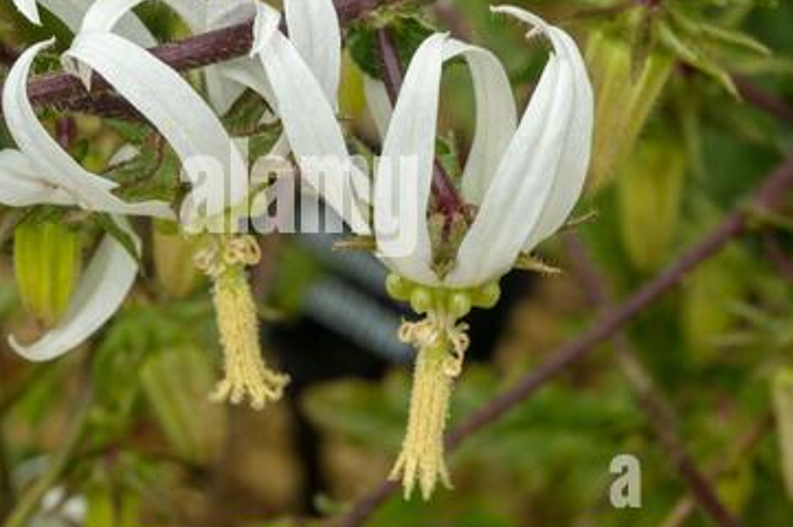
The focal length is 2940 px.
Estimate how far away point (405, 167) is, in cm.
35.1
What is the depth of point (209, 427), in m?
0.476
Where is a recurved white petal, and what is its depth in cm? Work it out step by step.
Pixel: (411, 165)
Endpoints: (398, 271), (431, 36)
Size in the image = √((431 - 398)² + (271 - 36)²) = 237 px
Physical size ≈ 2.8 cm
Depth = focal length · physical size / size in the image = 2940 · 2.8 / 237 = 34.7 cm
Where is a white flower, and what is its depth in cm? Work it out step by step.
Pixel: (501, 222)
Endpoints: (396, 477), (528, 16)
Size in the image = √((528 - 396)² + (477 - 16)²) = 480 px
Physical size ≈ 5.8 cm
Depth = focal length · physical size / size in the image = 2940 · 5.8 / 480 = 35.5 cm
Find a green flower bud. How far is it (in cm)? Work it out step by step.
Pixel: (622, 95)
Endpoints: (605, 185), (633, 16)
Size in the image = √((633 - 605)² + (185 - 16)²) = 171 px
Physical size ≈ 2.4 cm
Depth = focal length · physical size / size in the image = 2940 · 2.4 / 171 = 41.3 cm
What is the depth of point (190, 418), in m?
0.471
